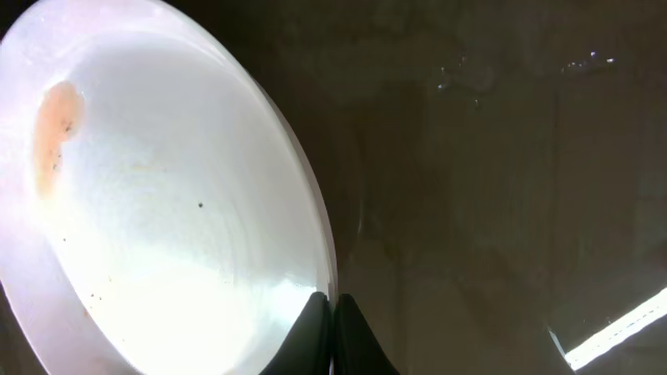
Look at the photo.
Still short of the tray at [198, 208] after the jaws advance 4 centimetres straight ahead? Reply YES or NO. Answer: YES
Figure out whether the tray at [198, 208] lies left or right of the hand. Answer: Left!
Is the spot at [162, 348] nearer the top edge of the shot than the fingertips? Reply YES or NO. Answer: NO
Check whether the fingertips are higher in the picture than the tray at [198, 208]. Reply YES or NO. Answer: NO
